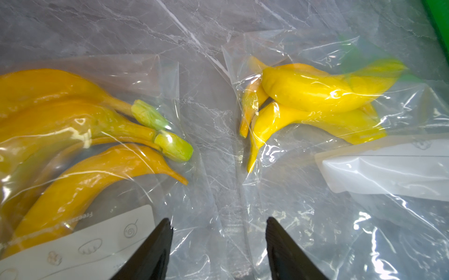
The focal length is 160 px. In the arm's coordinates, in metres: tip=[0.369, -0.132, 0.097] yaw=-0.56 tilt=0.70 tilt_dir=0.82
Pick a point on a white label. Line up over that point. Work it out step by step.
White label: pixel (89, 254)
Spot straight below the gripper: (208, 202)
Error right in the image ≈ -0.086 m
Error up in the image ≈ -0.022 m
Image right, in the arm's axes = (cos(yaw), sin(yaw)) = (cos(-0.56), sin(-0.56)) = (0.847, -0.531)
Image up, in the arm's axes = (-sin(yaw), cos(yaw)) = (0.531, 0.847)
Move = error right × image right + error up × image up = -0.086 × (0.847, -0.531) + (-0.022) × (0.531, 0.847) = (-0.085, 0.027) m
Target = tip + move = (0.369, -0.132) + (-0.085, 0.027) = (0.284, -0.105) m
Distance to move = √((-0.085)² + 0.027²) = 0.089 m
Lined up before the move (within 0.02 m)? 0.089 ≥ 0.02, so no
